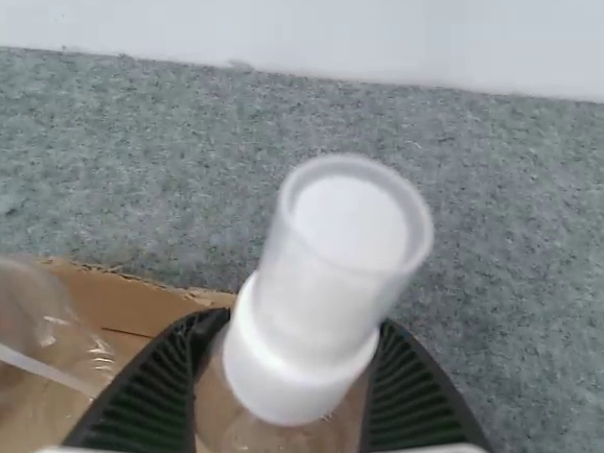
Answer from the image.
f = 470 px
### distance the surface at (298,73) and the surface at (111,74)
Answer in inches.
4.6 inches

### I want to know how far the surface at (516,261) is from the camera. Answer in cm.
23.9 centimetres

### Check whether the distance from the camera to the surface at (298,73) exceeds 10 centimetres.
Yes

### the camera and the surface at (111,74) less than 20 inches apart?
Yes

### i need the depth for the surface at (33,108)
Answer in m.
0.274 metres

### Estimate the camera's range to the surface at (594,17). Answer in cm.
26.5 centimetres

